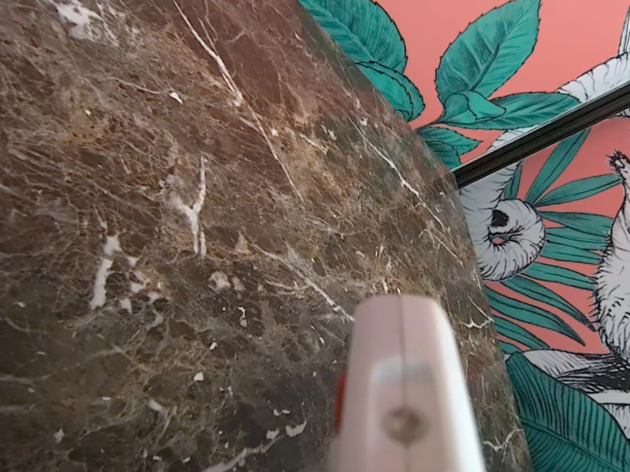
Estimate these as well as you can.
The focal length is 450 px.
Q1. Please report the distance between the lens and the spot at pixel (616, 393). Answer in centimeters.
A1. 67.1 cm

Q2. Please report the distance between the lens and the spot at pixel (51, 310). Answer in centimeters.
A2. 21.8 cm

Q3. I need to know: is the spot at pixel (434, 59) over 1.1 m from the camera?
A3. Nope

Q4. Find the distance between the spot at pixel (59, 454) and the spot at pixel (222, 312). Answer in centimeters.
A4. 11.0 cm

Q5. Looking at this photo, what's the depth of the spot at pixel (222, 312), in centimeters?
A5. 29.1 cm

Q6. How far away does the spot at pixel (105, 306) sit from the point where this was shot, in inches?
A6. 9.3 in

